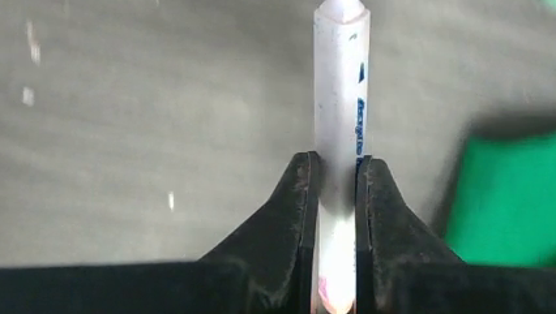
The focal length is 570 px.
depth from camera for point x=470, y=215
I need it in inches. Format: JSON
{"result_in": 7.6}
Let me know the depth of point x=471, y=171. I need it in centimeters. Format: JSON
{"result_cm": 18.6}
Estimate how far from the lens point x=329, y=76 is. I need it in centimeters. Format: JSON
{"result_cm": 12.4}
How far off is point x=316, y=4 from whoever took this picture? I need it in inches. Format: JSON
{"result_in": 6.2}
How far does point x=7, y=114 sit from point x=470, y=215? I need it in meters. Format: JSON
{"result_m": 0.150}
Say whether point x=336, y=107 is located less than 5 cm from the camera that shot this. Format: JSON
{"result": false}
